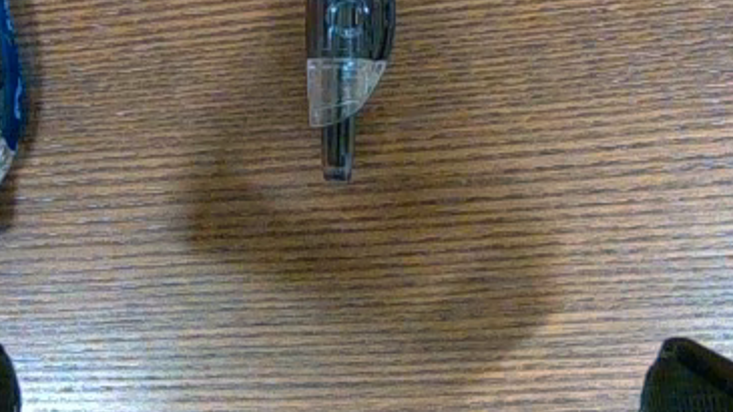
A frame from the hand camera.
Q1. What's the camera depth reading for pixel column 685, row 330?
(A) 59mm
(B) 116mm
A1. (B)

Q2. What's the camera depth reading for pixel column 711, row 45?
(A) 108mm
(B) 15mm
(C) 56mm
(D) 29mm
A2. (A)

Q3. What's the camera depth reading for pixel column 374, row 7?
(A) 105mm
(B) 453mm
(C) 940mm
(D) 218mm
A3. (A)

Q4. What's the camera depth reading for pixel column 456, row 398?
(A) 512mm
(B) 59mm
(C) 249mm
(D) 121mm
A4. (D)

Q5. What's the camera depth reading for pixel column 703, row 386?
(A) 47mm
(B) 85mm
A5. (B)

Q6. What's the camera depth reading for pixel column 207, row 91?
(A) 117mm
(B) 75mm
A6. (A)

